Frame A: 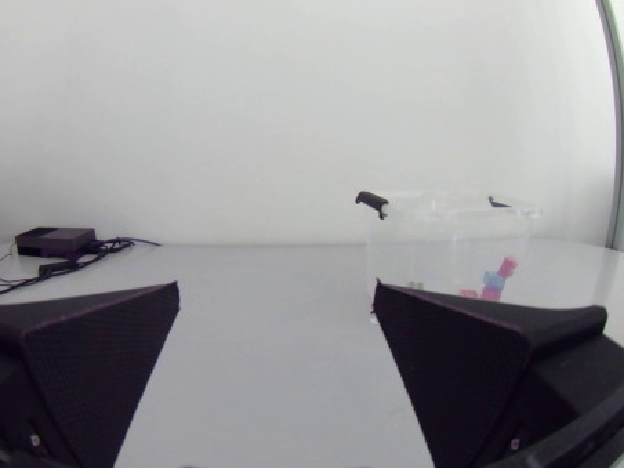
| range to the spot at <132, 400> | 6.5 centimetres |
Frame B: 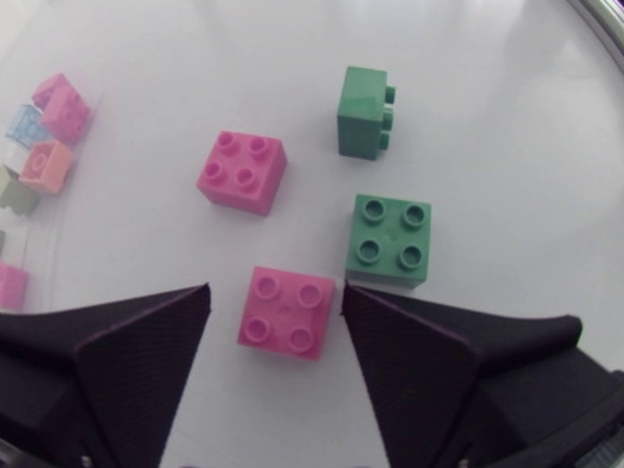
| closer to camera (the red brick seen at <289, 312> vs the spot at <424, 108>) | The red brick seen at <289, 312> |
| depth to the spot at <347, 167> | 14.9 centimetres |
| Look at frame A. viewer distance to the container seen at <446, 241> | 39.6 centimetres |
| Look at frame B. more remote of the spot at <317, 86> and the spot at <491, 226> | The spot at <317, 86> |
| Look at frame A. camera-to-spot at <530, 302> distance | 47.1 centimetres |
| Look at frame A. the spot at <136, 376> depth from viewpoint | 6.8 centimetres |
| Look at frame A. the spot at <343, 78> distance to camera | 71.3 centimetres |
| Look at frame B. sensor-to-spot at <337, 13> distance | 18.9 centimetres |
